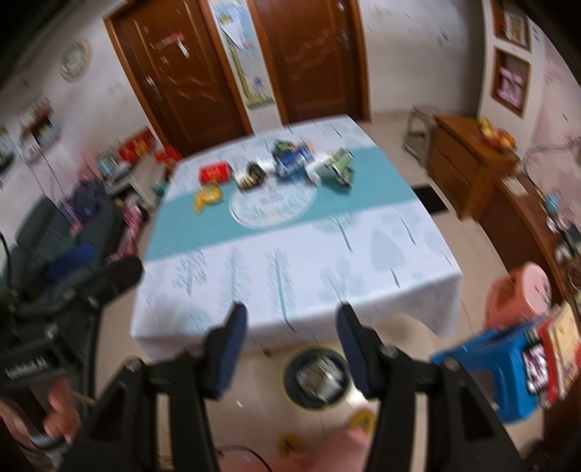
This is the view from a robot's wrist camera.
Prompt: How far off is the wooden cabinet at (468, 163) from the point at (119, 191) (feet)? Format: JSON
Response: {"result_ft": 9.1}

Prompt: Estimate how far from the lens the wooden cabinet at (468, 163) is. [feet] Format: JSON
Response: {"result_ft": 2.9}

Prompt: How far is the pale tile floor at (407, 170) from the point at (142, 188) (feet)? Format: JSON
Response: {"result_ft": 7.2}

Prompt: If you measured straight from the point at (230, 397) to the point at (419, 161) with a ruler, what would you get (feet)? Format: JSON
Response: {"result_ft": 6.4}

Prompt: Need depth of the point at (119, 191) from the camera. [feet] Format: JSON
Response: {"result_ft": 5.4}

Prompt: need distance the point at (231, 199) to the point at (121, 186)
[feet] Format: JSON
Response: {"result_ft": 5.6}

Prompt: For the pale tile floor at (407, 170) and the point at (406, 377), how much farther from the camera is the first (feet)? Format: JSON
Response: {"result_ft": 4.4}

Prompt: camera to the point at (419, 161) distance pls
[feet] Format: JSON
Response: {"result_ft": 4.7}

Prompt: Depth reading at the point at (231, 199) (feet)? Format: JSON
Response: {"result_ft": 1.7}

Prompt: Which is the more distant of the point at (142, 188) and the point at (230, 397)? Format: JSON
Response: {"result": "point at (142, 188)"}

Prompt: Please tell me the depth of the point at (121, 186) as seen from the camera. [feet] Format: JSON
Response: {"result_ft": 4.8}

